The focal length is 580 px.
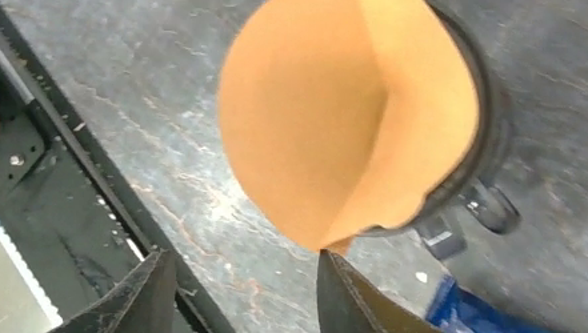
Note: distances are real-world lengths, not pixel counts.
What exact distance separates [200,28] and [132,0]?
0.073 metres

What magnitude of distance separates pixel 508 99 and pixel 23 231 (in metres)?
0.446

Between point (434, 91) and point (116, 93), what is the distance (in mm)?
348

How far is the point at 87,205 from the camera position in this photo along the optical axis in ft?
1.689

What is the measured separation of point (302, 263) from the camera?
1.460 feet

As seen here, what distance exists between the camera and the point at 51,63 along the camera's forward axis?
52.9 cm

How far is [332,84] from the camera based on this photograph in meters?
0.248

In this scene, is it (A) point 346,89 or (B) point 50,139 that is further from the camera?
(B) point 50,139

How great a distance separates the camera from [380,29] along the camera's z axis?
238 millimetres

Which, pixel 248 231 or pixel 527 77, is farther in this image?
pixel 248 231

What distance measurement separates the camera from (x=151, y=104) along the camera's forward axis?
0.490 meters

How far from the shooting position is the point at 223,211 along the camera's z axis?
468 mm

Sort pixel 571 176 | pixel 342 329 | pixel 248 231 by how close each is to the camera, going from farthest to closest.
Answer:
1. pixel 248 231
2. pixel 571 176
3. pixel 342 329

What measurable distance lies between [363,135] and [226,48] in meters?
0.241

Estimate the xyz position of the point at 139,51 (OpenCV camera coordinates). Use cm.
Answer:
(-13.4, -9.9, 49.3)

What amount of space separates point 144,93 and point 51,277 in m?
0.201

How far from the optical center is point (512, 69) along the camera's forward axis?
390 mm

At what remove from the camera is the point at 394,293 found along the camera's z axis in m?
0.421

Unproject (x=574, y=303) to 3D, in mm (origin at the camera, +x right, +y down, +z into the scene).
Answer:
(180, 89, 379)

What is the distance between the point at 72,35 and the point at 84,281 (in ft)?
0.747

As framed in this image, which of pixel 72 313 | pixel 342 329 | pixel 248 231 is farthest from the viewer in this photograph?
pixel 72 313

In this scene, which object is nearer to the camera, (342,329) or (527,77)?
(342,329)

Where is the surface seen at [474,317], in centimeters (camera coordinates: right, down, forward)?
(11.1, 9.5, 36.2)
